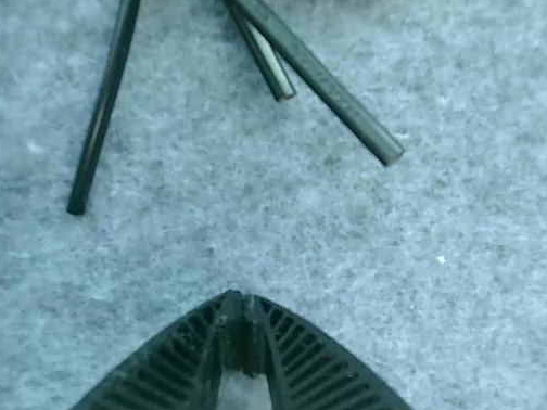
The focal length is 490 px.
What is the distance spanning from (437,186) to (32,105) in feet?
0.333

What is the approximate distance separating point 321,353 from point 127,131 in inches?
2.70

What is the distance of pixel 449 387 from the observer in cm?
12.8

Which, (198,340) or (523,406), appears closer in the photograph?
(198,340)

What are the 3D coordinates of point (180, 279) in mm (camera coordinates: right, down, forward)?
(-23, 18, 121)

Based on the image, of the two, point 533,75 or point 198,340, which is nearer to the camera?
point 198,340

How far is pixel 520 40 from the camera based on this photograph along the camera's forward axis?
0.127 meters

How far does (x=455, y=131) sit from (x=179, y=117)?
0.070m

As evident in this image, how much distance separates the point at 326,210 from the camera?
0.124m

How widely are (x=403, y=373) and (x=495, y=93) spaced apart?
7.7 centimetres

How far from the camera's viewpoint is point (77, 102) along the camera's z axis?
0.386 feet

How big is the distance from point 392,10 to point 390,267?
66 millimetres

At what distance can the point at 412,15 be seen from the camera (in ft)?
0.409

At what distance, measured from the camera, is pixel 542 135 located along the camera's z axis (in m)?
0.129

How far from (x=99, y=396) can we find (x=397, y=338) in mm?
74

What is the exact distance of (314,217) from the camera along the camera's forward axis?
12.3 centimetres

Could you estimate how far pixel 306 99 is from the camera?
123 mm

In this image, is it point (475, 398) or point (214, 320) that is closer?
point (214, 320)

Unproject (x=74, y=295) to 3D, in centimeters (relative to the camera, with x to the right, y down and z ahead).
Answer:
(-4.8, 2.2, 11.9)

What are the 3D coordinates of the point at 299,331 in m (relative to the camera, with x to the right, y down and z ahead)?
(0.005, 0.027, 0.105)

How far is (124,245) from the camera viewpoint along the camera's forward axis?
0.120 m
